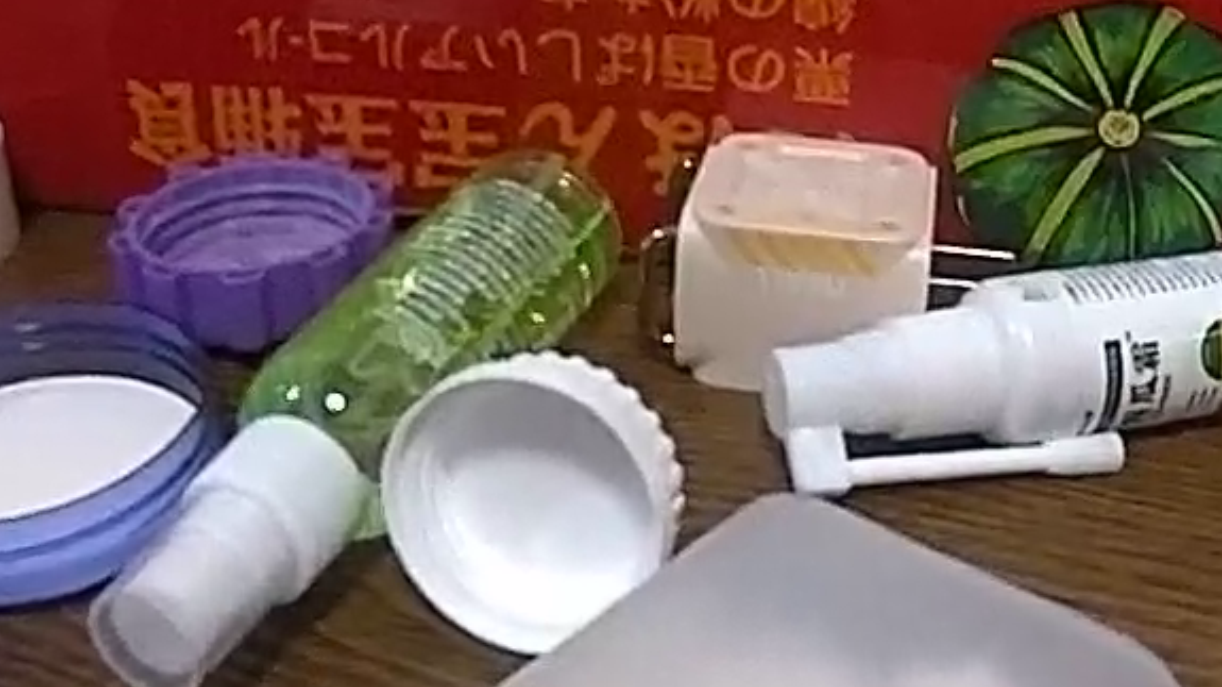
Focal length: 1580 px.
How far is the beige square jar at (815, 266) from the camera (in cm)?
26.9
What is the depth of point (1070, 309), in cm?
25.5
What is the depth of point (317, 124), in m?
0.32
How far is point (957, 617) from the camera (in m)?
0.17
